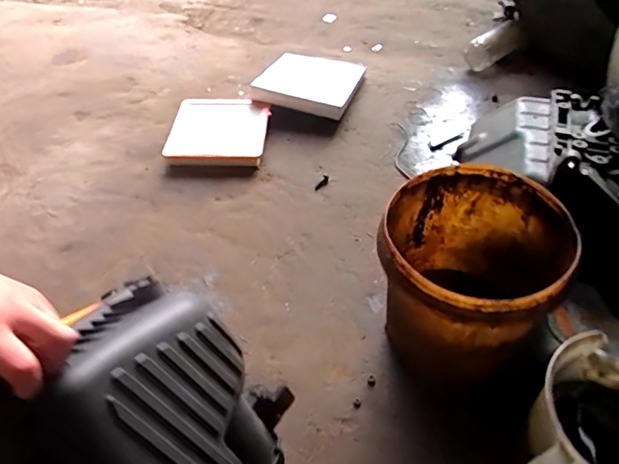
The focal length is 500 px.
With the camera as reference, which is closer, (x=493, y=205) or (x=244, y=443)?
(x=244, y=443)

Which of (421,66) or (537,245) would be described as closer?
(537,245)

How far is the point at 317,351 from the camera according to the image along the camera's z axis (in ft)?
2.882

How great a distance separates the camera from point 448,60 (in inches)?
62.53

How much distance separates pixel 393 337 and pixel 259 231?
0.383 meters

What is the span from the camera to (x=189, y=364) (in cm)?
46.5

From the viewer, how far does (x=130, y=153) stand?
1276 millimetres

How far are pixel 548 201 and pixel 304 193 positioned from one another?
1.843 ft

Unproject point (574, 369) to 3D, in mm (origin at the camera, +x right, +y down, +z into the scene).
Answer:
(358, 186, 674)

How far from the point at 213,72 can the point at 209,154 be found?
1.478 ft

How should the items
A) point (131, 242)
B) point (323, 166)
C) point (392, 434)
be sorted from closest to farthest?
point (392, 434), point (131, 242), point (323, 166)

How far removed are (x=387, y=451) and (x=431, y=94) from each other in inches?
40.26

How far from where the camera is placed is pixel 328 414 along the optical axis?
0.799 m

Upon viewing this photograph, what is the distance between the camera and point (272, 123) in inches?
53.63

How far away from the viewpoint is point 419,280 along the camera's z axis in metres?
0.651

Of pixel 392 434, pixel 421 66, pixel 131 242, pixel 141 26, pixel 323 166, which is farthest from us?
pixel 141 26

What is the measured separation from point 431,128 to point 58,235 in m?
0.944

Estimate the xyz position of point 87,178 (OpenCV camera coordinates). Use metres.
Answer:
(-0.548, -0.133, 1.231)

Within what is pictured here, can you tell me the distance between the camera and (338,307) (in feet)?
3.096

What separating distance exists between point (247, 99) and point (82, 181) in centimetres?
47.5

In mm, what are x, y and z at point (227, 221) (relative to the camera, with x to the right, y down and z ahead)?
(-182, -23, 1106)

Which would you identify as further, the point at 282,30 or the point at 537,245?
the point at 282,30

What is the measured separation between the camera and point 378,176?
3.954 ft
